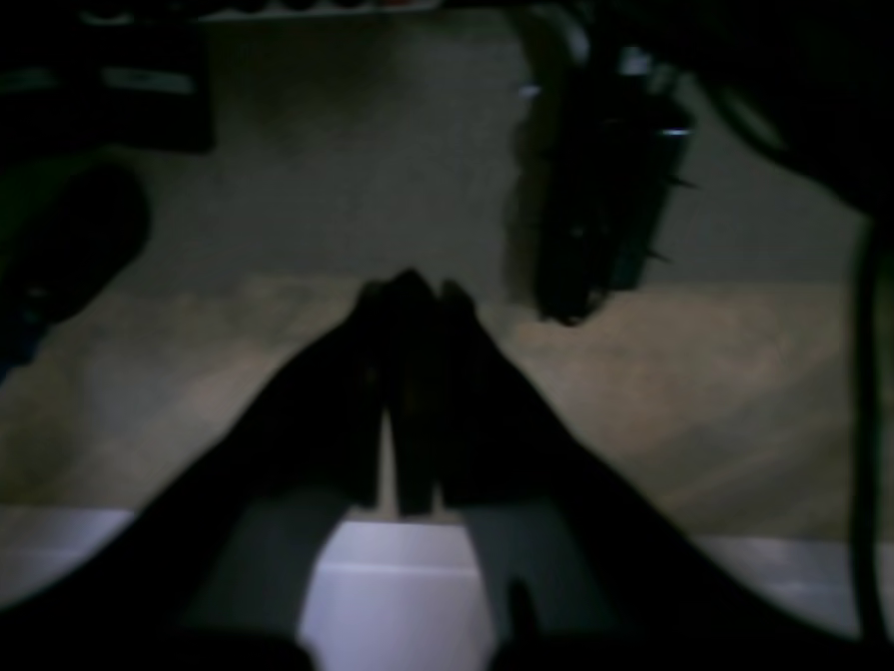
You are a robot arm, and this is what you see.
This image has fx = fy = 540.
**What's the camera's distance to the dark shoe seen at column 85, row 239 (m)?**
0.623 m

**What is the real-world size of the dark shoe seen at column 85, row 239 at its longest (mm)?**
191 mm

